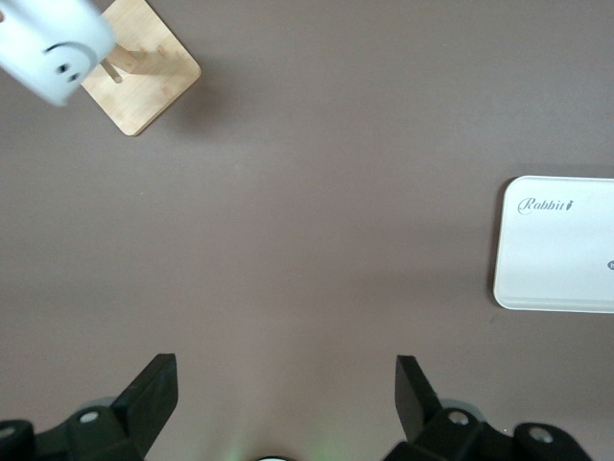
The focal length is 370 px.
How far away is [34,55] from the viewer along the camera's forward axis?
301 millimetres

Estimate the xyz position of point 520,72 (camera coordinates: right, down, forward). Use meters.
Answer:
(0.325, -0.250, 0.569)

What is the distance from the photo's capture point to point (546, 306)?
619 millimetres

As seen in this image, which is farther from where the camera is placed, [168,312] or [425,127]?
[168,312]

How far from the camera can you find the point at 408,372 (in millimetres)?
134

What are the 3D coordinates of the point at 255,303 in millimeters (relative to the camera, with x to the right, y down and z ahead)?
(-93, 116, 633)

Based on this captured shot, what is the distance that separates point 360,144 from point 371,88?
8.7 centimetres

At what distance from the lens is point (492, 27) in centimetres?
56.0

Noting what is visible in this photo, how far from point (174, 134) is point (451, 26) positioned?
462 millimetres

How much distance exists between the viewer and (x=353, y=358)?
0.65 metres

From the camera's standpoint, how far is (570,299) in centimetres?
61.8

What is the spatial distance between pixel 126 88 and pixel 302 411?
2.018ft

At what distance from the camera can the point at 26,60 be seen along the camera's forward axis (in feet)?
0.99

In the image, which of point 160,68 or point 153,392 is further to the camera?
point 160,68

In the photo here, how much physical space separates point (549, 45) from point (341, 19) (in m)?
0.32

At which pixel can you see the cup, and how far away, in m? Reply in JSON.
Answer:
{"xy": [48, 43], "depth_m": 0.302}

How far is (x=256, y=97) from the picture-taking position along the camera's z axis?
0.58 meters

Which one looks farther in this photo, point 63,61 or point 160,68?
point 160,68
